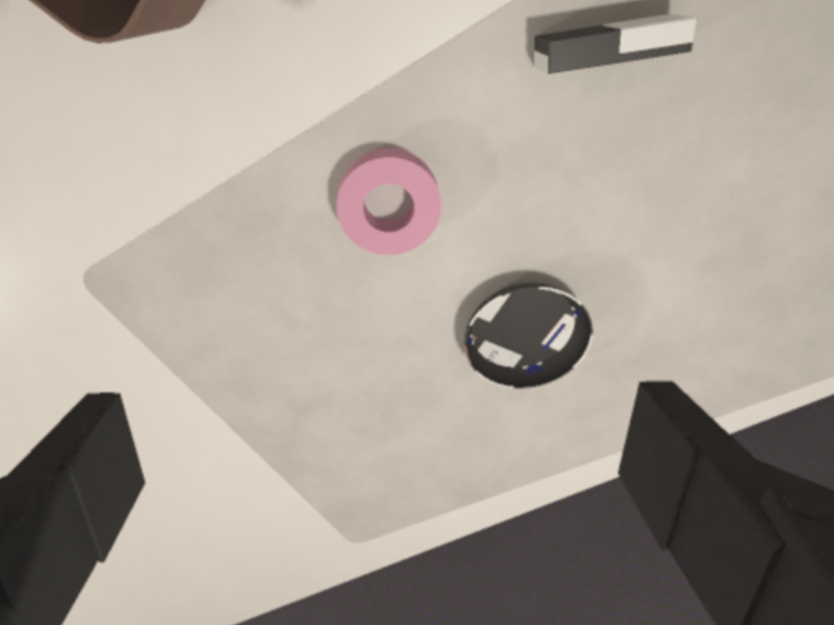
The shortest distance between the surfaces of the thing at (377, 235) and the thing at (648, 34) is 8.2 centimetres.
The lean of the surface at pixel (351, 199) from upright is 90°.
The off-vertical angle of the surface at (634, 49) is 90°.
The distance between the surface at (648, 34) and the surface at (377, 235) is 17.9 centimetres.
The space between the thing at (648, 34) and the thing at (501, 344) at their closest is 13.6 centimetres.
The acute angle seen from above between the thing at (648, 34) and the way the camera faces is 89°.
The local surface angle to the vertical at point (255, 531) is 90°.
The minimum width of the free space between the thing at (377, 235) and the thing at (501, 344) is 6.4 centimetres.
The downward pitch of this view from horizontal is 55°.
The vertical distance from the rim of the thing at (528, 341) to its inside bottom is 1.6 centimetres.
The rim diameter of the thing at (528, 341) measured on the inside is 8.8 centimetres.
